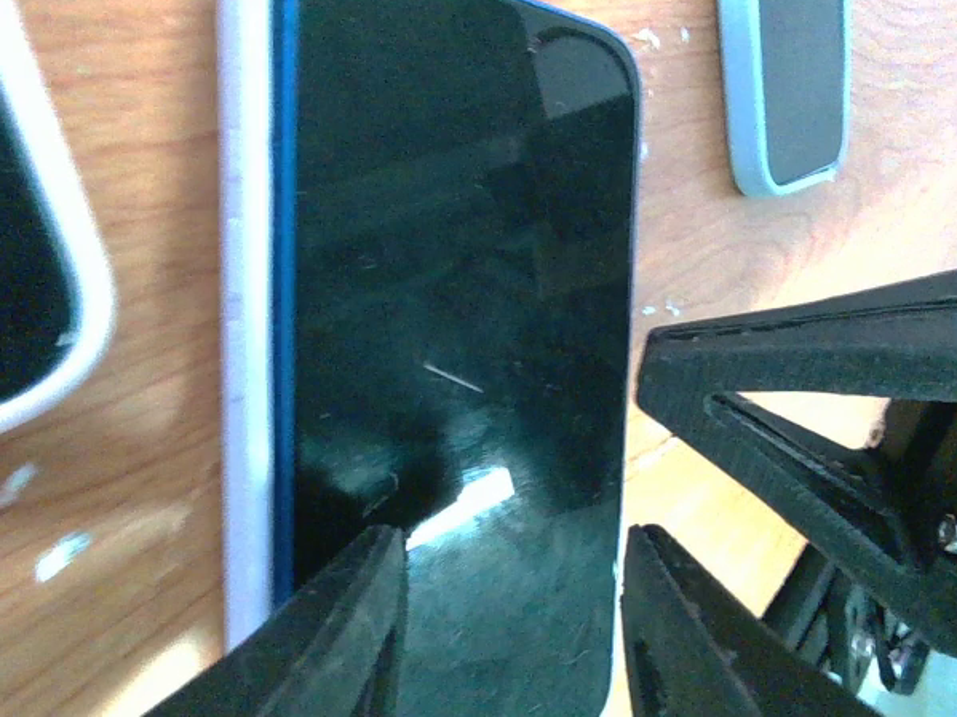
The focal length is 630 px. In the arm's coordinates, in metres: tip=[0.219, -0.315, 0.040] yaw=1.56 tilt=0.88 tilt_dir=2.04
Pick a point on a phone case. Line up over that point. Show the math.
Phone case: at (248, 352)
Going straight down, the gripper lands at: (438, 533)
Gap right in the picture ~ -0.030 m
Gap up in the picture ~ 0.033 m
Picture right, in the arm's axes = (cos(yaw), sin(yaw)) = (cos(1.56), sin(1.56)) = (0.011, 1.000)
Picture up, in the arm's axes = (-sin(yaw), cos(yaw)) = (-1.000, 0.011)
Move = gap right * picture right + gap up * picture up = -0.030 * (0.011, 1.000) + 0.033 * (-1.000, 0.011) = (-0.033, -0.030) m
Goal = tip + move = (0.219, -0.315) + (-0.033, -0.030) = (0.186, -0.345) m
Length of the move = sqrt((-0.033)**2 + (-0.030)**2) = 0.045 m
Lined up to begin with (within 0.02 m)? 0.045 >= 0.02, so no
